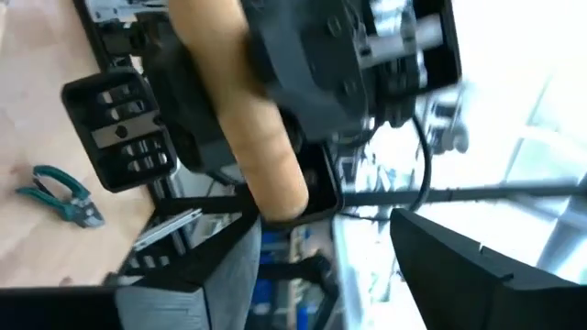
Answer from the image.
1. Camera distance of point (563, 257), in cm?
About 228.1 centimetres.
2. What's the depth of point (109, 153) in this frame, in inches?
I'd say 5.8 inches.
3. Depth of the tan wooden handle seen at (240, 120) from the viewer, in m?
Estimated at 0.081 metres.
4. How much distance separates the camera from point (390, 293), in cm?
395.0 centimetres.
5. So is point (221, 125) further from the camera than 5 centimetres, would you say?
yes
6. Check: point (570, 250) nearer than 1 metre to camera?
no
